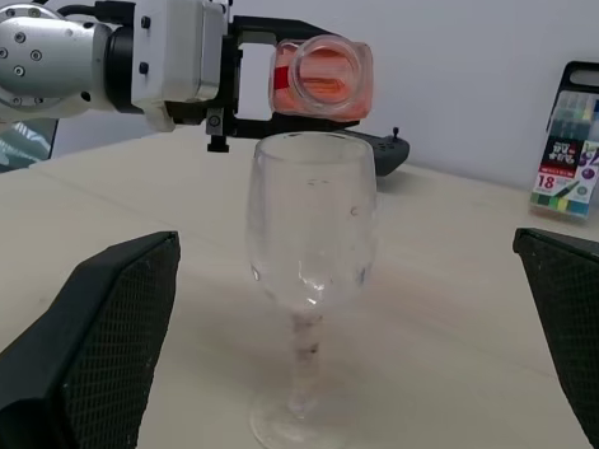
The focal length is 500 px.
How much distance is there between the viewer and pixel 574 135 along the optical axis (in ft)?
1.964

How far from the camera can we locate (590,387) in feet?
0.260

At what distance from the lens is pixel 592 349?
0.079 m

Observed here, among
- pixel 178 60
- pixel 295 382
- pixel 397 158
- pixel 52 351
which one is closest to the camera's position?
pixel 52 351

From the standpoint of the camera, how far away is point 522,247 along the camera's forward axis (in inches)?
4.08

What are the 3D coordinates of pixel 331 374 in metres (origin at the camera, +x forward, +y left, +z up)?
(0.349, -0.022, -0.102)

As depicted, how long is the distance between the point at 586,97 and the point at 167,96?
56.6 centimetres

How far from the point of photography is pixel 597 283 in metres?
0.077

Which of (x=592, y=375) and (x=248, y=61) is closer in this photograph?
(x=592, y=375)

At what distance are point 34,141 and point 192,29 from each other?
90.6 cm

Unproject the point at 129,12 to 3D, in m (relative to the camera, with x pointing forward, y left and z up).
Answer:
(0.277, 0.096, 0.120)

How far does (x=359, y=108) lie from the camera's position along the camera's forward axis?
0.289 metres

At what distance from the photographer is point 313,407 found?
322 millimetres

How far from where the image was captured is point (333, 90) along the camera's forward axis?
0.919 feet

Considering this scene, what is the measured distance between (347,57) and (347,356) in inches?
8.20

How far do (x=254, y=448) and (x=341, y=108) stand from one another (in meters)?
0.200

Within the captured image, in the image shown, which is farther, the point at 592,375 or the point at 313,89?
the point at 313,89
